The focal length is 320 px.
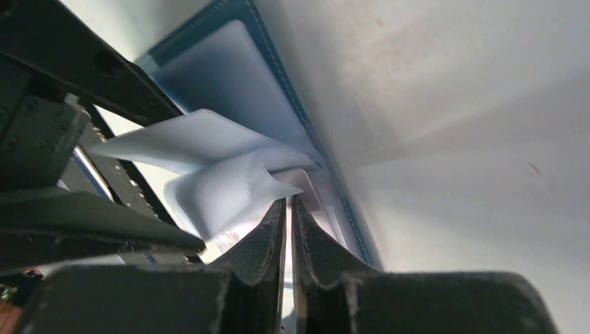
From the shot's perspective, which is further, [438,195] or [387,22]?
[438,195]

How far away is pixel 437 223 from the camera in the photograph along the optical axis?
0.13 metres

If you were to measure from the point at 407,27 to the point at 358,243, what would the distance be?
0.10 meters

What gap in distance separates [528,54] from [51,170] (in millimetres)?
189

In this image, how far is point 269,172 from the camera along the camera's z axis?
0.15m

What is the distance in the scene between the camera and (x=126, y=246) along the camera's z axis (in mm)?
128

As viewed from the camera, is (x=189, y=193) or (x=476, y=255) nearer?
(x=476, y=255)

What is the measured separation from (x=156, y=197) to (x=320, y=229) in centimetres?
18.2

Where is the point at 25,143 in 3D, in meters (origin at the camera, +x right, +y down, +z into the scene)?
(-0.104, -0.009, 0.122)

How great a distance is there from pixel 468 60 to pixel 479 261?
8.2cm

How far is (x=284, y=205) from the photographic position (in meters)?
0.13

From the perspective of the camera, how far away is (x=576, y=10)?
0.08m

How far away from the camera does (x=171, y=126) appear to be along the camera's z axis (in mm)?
126

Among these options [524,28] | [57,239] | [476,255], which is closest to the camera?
[524,28]

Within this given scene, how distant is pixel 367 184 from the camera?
0.463ft

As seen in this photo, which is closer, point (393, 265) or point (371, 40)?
point (371, 40)

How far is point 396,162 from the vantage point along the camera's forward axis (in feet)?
0.42

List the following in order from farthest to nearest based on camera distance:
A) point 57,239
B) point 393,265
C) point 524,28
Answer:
point 393,265 → point 57,239 → point 524,28

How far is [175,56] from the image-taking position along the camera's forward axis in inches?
5.92

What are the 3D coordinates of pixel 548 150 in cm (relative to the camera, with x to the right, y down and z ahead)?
(8.0, -0.5, 10.1)

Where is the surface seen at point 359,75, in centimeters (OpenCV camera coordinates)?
(2.4, -3.4, 12.0)

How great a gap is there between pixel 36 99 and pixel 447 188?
0.520 ft

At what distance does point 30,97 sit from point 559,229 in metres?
0.19
